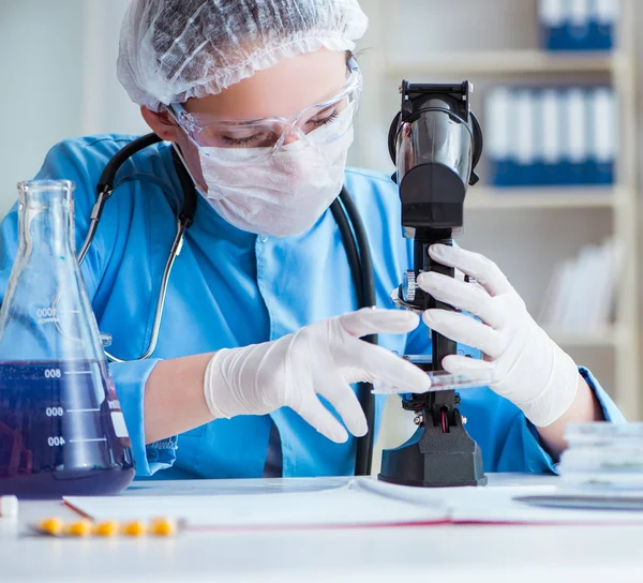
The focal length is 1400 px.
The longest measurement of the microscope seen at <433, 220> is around 12.0 inches.
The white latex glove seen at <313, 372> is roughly 3.5 inches across.
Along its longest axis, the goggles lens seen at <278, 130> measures 6.2 inches.
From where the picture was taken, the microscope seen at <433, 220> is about 40.8 inches away.
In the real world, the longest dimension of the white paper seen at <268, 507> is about 10.1 inches.
